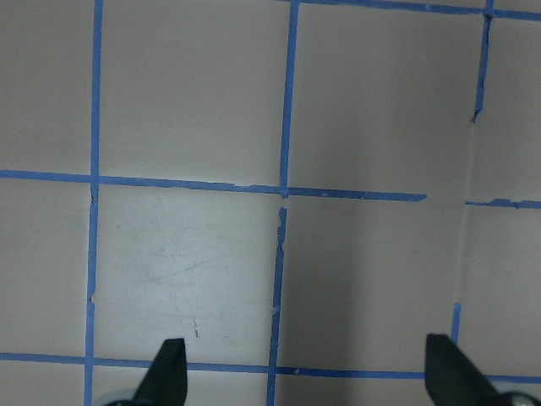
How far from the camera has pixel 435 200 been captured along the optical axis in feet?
1.68

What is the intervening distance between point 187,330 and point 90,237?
0.17m

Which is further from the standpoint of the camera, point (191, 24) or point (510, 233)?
point (510, 233)

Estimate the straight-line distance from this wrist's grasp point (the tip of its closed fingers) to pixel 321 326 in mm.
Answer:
377

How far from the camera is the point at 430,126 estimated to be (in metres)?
0.50

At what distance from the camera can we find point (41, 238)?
0.50m

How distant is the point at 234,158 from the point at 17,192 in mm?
279

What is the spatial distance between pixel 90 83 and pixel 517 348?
65.8 cm

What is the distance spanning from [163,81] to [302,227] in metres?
0.25

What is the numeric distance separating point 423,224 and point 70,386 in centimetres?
51.2

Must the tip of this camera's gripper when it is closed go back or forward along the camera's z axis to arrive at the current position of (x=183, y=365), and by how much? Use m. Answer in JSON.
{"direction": "back", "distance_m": 0.020}

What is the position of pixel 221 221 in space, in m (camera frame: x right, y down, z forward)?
(-0.066, 0.021, 0.505)

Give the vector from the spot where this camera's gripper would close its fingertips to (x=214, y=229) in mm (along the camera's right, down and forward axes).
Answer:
(-88, -25, 346)

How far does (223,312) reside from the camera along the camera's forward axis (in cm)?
51.5

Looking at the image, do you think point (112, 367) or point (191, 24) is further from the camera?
point (112, 367)

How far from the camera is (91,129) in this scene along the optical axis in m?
0.49

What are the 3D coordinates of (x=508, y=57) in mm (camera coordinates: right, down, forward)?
(301, -187, 498)

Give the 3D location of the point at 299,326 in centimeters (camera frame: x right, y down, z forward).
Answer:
(3.5, 16.2, 51.9)

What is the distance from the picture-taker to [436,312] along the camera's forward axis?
0.52 metres

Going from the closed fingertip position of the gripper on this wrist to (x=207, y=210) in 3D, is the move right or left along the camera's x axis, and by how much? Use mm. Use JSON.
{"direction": "left", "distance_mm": 96}

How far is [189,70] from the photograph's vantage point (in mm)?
489

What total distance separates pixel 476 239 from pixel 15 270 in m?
0.60

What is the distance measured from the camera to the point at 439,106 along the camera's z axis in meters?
0.50

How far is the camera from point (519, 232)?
51.7 centimetres
